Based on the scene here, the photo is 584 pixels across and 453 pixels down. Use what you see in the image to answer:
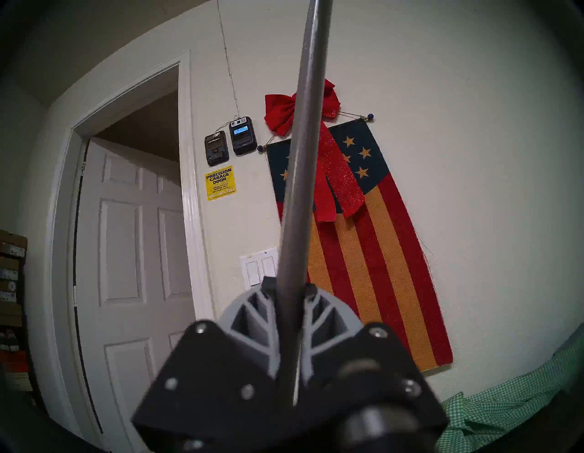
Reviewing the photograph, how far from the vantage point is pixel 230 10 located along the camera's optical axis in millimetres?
290

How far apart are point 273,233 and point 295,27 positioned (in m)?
0.265

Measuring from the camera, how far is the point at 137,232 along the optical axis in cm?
24.8

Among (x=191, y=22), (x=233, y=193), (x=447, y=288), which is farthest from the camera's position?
(x=191, y=22)

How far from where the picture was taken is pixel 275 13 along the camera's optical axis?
0.864 feet

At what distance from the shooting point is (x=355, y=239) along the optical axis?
6.49 inches

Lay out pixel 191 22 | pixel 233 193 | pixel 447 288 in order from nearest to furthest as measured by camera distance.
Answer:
pixel 447 288 → pixel 233 193 → pixel 191 22

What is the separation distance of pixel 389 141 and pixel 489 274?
131 mm

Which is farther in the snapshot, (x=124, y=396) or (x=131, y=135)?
(x=131, y=135)

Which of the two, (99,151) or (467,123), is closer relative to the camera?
(467,123)

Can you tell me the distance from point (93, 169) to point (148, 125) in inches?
5.03

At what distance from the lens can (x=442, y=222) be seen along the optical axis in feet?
0.519

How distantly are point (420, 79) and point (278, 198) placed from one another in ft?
0.611

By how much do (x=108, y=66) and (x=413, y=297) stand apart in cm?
56.5

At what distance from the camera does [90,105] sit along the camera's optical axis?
28.2 centimetres

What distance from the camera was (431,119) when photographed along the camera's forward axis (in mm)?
182

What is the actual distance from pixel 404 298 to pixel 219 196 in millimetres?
173

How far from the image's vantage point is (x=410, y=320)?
14.2 centimetres

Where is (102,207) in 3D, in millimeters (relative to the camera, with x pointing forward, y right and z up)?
(224, -214, 20)

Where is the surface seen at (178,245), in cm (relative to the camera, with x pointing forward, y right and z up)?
(28.2, -14.7, -2.6)

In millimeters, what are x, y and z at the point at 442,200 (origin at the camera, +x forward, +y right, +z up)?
(163, 118, 19)

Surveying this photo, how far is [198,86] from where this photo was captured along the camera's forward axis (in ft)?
0.803
